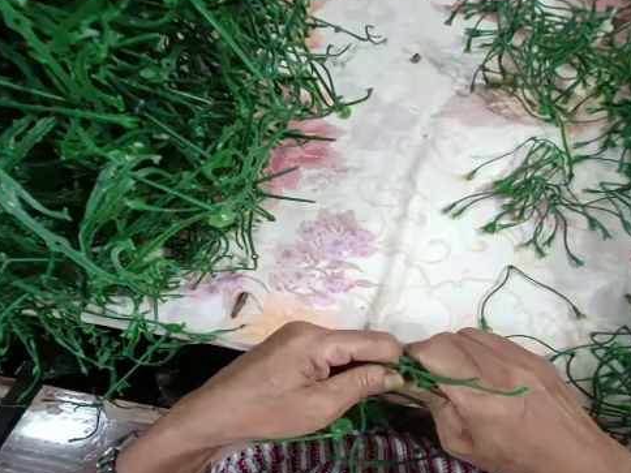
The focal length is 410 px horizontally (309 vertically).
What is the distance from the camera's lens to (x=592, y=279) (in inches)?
11.20

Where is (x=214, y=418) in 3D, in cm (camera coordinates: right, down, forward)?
(-4.5, 10.7, 17.0)

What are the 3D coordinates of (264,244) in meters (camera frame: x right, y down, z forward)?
(-0.035, 0.010, 0.306)

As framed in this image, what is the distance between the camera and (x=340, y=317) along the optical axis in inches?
10.80

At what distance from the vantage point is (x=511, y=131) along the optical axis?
1.178 ft

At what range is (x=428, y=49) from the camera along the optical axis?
0.415 metres

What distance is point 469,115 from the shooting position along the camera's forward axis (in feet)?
1.216

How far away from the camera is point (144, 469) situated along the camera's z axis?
0.583 feet

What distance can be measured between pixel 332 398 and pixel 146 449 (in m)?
0.096

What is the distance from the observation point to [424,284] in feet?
0.939

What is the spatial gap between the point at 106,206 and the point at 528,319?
269mm

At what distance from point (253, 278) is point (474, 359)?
0.167 m

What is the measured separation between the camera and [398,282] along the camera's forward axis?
0.924ft

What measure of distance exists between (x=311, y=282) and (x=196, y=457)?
155 millimetres

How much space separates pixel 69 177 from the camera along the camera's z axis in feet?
0.715

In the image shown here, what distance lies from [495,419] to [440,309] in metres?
0.124

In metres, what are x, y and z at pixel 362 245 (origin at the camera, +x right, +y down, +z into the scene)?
(0.036, 0.011, 0.305)

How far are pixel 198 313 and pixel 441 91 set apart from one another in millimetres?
318
